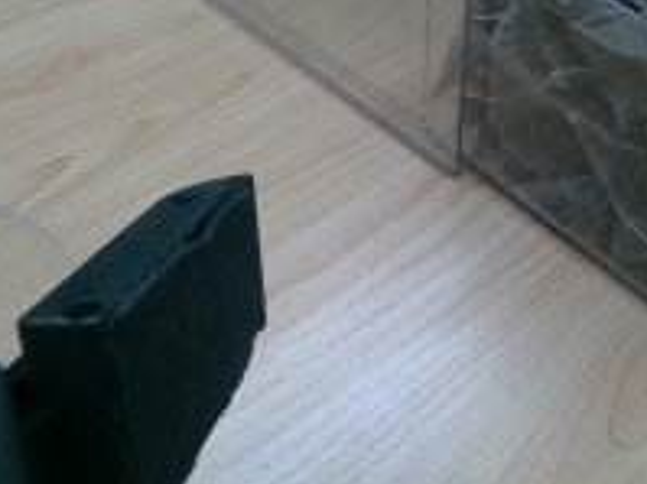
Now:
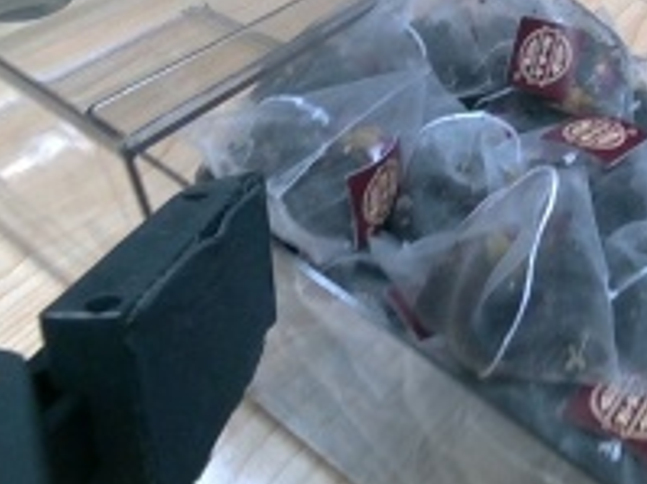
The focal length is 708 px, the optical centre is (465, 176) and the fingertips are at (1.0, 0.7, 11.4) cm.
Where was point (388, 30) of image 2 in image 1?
out of view
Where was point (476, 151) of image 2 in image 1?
out of view
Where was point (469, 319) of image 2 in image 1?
out of view
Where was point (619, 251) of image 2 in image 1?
out of view
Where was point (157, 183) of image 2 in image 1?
out of view
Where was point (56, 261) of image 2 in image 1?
[321, 71]
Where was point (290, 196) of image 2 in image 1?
out of view
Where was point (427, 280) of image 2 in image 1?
out of view
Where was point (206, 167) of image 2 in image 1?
out of view
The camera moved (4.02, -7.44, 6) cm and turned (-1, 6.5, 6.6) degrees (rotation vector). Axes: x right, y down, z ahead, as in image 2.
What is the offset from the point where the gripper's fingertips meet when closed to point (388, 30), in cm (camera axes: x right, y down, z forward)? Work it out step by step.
Same point in image 1: out of view, so can't triangulate
Estimated depth ≈ 18.7 cm
Right of the camera = (x - centre x) * depth / focal length = (388 - 465) * 18.7 / 708 = -2.0 cm
Down from the camera = (y - centre y) * depth / focal length = (30 - 176) * 18.7 / 708 = -3.9 cm
Offset = (right, down, depth) - fingertips = (-2.0, -3.9, 18.7) - (1.0, 0.7, 11.4) = (-3.0, -4.6, 7.3) cm
Is that point where the fingertips would close? no
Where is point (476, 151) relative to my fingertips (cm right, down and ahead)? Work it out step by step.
Same point in image 1: out of view, so can't triangulate
Estimated depth ≈ 17.5 cm
Right of the camera = (x - centre x) * depth / focal length = (476 - 465) * 17.5 / 708 = 0.3 cm
Down from the camera = (y - centre y) * depth / focal length = (151 - 176) * 17.5 / 708 = -0.6 cm
Offset = (right, down, depth) - fingertips = (0.3, -0.6, 17.5) - (1.0, 0.7, 11.4) = (-0.7, -1.3, 6.1) cm
Is that point where the fingertips would close? no
